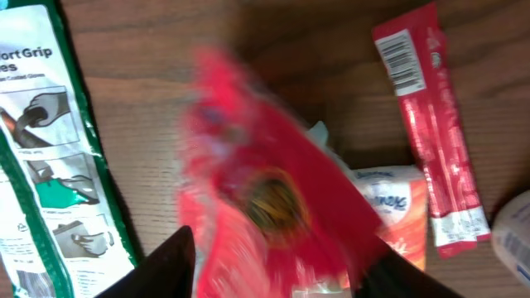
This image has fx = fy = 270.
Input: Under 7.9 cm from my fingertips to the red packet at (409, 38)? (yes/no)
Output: No.
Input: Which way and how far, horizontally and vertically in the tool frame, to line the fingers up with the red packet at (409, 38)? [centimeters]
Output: 7.9 cm to the right / 6.5 cm up.
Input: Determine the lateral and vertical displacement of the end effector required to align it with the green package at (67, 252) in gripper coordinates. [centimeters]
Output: 15.7 cm to the left / 9.4 cm down.
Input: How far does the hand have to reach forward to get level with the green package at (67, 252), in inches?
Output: 3.4 in.
